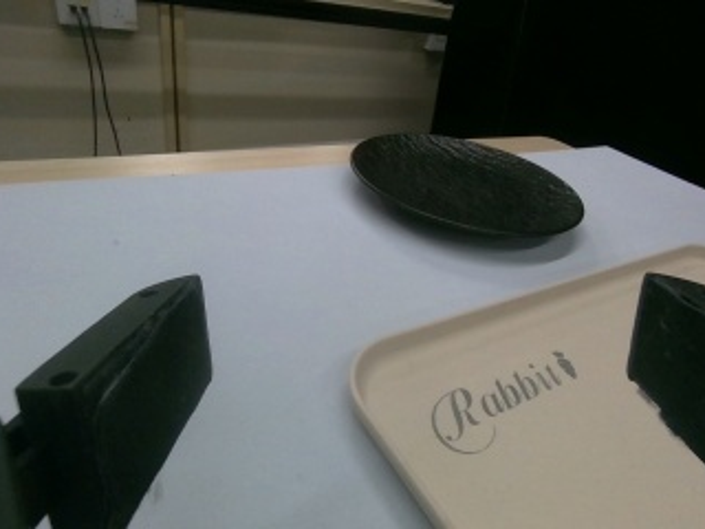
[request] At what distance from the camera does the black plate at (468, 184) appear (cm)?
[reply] Depth: 45 cm.
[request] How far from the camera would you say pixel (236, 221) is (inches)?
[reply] The camera is 13 in from pixel (236, 221).
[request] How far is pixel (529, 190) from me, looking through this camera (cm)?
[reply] Its depth is about 44 cm.
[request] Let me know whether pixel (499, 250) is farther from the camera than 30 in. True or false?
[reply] false
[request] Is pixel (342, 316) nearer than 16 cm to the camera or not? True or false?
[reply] false
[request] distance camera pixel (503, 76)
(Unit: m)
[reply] About 1.49 m.
